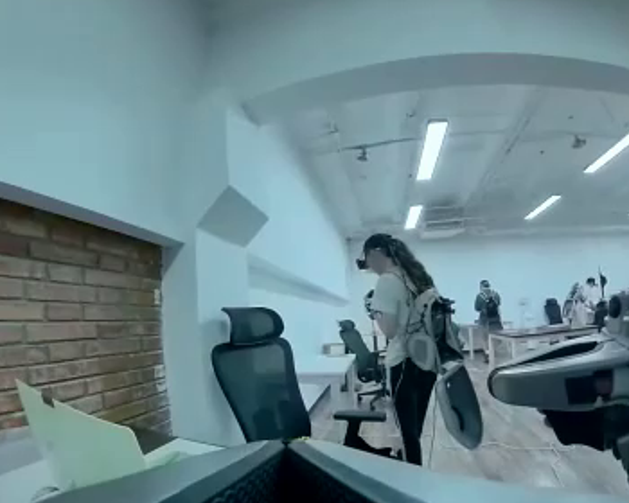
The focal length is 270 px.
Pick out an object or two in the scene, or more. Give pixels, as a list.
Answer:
- small box [4,471]

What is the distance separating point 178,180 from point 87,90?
0.503m

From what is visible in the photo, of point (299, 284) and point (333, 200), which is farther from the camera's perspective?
point (333, 200)

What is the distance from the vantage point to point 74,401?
1.815 ft

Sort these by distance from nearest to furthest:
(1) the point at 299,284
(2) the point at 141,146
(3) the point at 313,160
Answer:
(2) the point at 141,146 < (1) the point at 299,284 < (3) the point at 313,160

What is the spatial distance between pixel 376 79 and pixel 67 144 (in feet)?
4.225

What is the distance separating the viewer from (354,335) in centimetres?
344.1

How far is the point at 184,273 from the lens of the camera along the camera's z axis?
1.029 meters

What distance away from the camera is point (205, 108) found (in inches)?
47.01

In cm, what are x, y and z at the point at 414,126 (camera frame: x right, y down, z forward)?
(122.3, -156.2, 325.4)

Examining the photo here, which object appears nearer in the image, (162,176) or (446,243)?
(162,176)

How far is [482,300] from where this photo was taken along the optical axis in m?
4.832

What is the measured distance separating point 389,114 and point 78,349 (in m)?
3.394

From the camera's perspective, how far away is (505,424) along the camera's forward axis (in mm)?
1963

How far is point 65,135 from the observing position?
587 millimetres

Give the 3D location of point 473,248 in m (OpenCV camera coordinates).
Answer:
(3.324, -0.150, 5.384)

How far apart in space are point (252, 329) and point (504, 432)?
2.448 metres

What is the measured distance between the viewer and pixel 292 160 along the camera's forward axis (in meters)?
3.068
